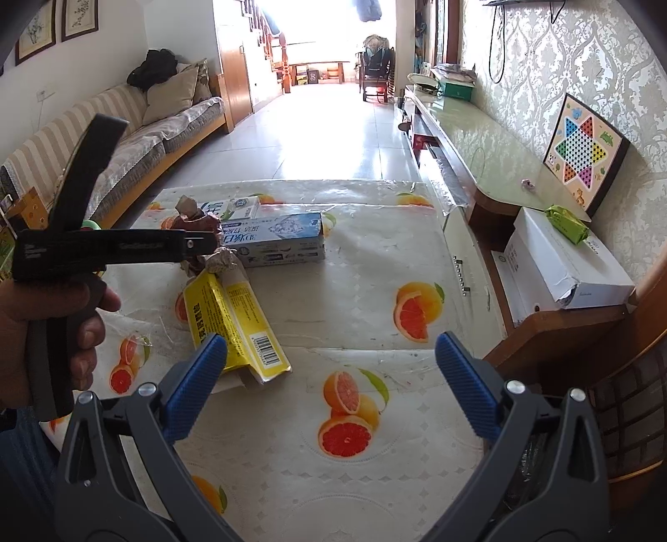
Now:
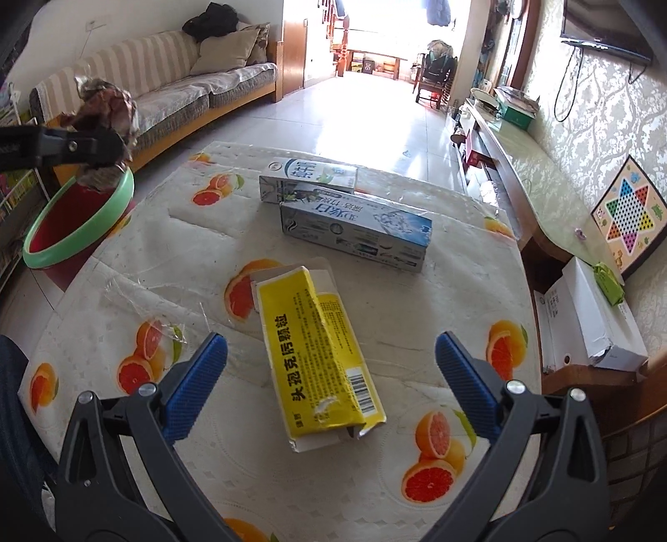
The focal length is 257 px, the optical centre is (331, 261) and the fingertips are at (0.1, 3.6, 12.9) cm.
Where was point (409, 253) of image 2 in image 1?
[307, 247]
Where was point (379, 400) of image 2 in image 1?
[284, 355]
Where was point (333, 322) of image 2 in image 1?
[243, 303]
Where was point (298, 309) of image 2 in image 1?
[204, 296]
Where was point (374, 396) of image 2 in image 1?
[278, 351]
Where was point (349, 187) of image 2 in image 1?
[246, 215]
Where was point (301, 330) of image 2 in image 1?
[206, 310]
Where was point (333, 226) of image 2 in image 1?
[241, 250]
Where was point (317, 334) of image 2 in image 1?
[214, 309]
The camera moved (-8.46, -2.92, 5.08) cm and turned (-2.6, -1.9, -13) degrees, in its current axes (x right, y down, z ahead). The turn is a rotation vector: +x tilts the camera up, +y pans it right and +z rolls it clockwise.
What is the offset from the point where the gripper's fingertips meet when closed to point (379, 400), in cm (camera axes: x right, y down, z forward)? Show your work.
In image 1: (284, 355)
Lens distortion: too large to triangulate
Depth by eye ≈ 15.6 cm
Right of the camera ≈ 3.3 cm
Down from the camera ≈ 9.6 cm
From the fingertips = (right, down, depth) - fingertips = (3.3, 9.6, 15.6) - (0.1, 3.6, 12.9) = (3.2, 6.0, 2.7) cm
Between the fingers? no
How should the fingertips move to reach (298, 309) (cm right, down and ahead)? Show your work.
In image 1: (204, 296)
Lens distortion: too large to triangulate
Depth by eye ≈ 15.9 cm
Right of the camera = (x - centre x) × depth / focal length = (298 - 331) × 15.9 / 257 = -2.0 cm
Down from the camera = (y - centre y) × depth / focal length = (309 - 261) × 15.9 / 257 = 3.0 cm
From the fingertips = (right, down, depth) - fingertips = (-2.0, 3.0, 15.9) - (0.1, 3.6, 12.9) = (-2.1, -0.6, 3.0) cm
Between the fingers? no
